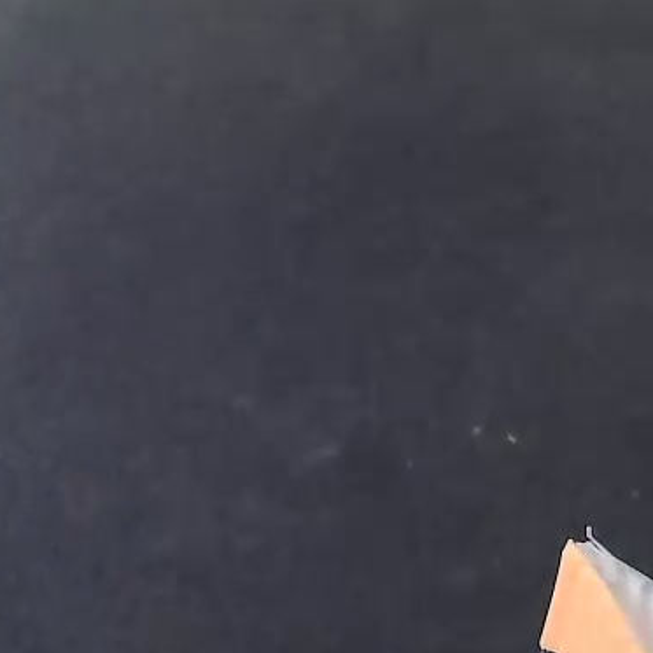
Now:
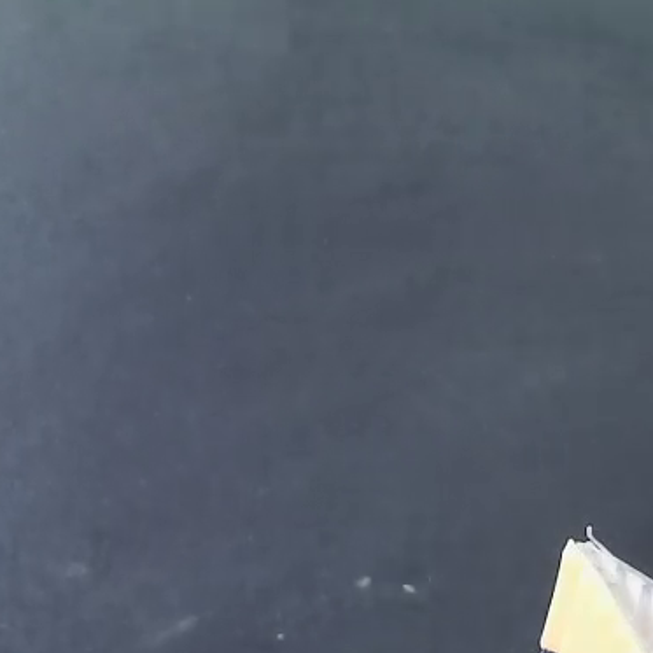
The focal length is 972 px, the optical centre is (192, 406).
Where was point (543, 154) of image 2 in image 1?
[628, 125]
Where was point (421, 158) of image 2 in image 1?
[529, 115]
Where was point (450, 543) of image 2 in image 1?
[545, 409]
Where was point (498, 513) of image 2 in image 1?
[583, 391]
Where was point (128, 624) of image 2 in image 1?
[281, 447]
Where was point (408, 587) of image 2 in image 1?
[510, 437]
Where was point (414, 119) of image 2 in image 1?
[524, 85]
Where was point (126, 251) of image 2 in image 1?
[286, 159]
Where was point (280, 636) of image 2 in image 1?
[407, 466]
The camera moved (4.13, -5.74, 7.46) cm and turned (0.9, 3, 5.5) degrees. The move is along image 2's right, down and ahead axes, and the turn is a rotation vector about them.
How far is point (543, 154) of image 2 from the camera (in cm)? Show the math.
In image 1: (628, 125)
Lens distortion: too large to triangulate
Estimated depth ≈ 45.0 cm
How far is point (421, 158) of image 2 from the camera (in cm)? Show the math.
In image 1: (529, 115)
Lens distortion: too large to triangulate
Estimated depth ≈ 45.4 cm
